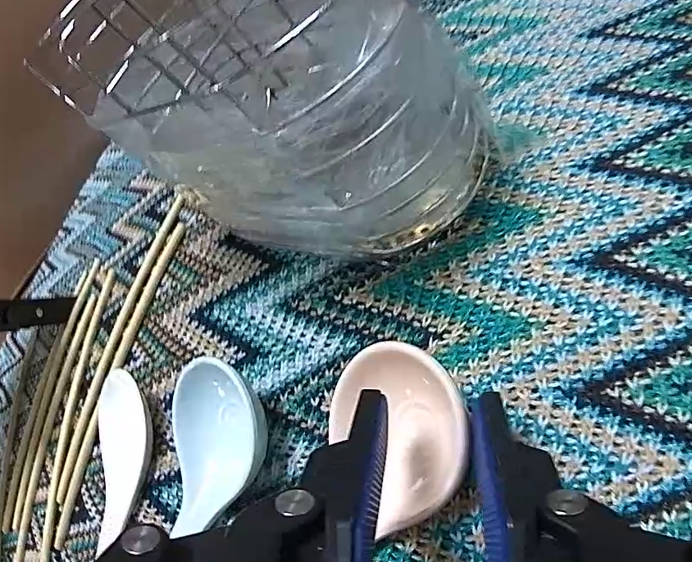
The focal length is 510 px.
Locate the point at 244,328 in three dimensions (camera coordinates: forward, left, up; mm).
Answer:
(210, 43, -20)

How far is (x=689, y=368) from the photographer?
0.362 feet

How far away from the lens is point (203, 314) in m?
0.230

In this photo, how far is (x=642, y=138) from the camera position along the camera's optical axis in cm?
15.2

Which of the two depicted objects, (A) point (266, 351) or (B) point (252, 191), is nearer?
(B) point (252, 191)

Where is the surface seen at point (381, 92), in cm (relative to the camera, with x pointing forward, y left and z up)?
(13.1, -0.9, 5.1)

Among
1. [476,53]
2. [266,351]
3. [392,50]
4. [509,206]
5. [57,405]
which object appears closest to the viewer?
[392,50]

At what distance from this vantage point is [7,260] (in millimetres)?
503

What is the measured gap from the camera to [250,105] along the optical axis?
129 mm

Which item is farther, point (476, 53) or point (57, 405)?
point (57, 405)

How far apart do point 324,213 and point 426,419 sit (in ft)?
0.242

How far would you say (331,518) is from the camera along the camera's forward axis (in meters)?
0.077

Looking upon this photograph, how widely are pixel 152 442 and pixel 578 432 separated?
176mm

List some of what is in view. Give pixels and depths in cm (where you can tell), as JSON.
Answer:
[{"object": "clear wire-lined container", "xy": [287, 104]}, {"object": "pink ceramic spoon", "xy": [402, 423], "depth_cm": 14.1}, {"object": "clear ribbed holder", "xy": [320, 129]}]

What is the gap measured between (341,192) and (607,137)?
0.098 m

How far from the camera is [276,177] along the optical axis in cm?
15.4

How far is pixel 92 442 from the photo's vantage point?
0.231 m

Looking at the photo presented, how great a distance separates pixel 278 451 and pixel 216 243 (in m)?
0.121
